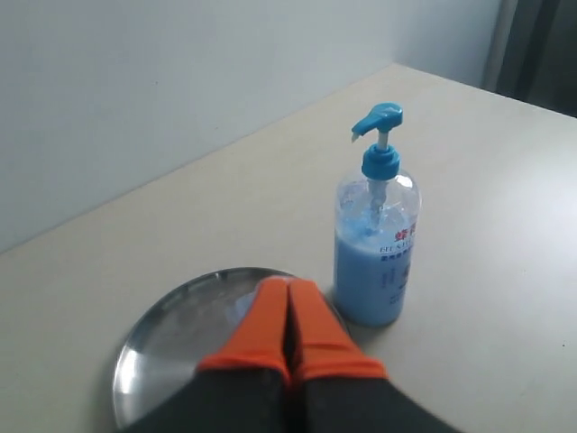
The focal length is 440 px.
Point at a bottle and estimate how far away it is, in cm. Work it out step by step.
Pixel: (377, 207)
Opposite edges: (335, 206), (417, 221)
Size in the image = √((417 - 335)² + (221 - 206)²) = 83 px
True size ≈ 8.2 cm
Distance = focal length · true size / size in the image = 440 · 8.2 / 83 = 43.5 cm
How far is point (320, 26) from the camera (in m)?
0.877
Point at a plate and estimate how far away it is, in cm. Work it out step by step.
Pixel: (191, 322)
Opposite edges: (112, 402), (243, 268)
Size in the image = √((243 - 112)² + (402 - 268)²) = 187 px
True size ≈ 20.7 cm
Distance = focal length · true size / size in the image = 440 · 20.7 / 187 = 48.7 cm
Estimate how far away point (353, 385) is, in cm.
7.2
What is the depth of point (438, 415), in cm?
43.5
